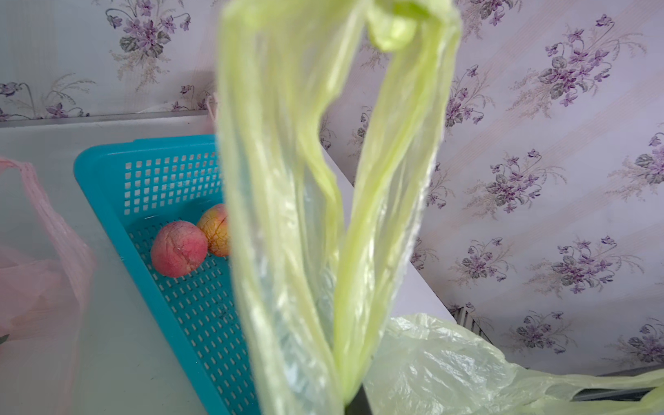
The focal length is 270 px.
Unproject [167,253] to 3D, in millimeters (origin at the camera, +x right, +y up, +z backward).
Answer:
(-192, -51, -327)

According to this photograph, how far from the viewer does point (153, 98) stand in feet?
1.644

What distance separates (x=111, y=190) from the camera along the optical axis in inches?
12.62

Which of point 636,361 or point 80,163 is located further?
point 636,361

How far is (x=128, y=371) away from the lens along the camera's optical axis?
0.951 ft

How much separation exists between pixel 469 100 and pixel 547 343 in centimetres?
61.4

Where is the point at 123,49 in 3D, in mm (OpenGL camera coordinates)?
(-297, 211, -410)

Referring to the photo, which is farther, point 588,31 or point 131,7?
point 588,31

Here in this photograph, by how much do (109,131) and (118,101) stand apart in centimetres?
6.6

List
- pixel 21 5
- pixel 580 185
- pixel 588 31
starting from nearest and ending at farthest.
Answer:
pixel 21 5 < pixel 588 31 < pixel 580 185

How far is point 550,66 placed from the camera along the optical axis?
54.1 centimetres

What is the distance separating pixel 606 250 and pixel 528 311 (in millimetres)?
219

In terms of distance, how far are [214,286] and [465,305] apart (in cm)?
68.8

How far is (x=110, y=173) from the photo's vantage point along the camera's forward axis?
12.06 inches

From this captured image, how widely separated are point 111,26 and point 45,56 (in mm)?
82

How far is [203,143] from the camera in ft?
1.237

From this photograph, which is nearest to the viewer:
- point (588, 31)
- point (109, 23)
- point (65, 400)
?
point (65, 400)

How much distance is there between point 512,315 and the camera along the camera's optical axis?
2.333 ft

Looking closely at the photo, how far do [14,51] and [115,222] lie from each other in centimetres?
24.9

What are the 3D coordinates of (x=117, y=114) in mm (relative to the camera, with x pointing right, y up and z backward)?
(-350, 142, -468)

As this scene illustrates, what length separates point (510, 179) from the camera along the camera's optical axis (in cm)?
63.0

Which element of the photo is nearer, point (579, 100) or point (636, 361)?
point (579, 100)

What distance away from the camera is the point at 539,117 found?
1.875 ft
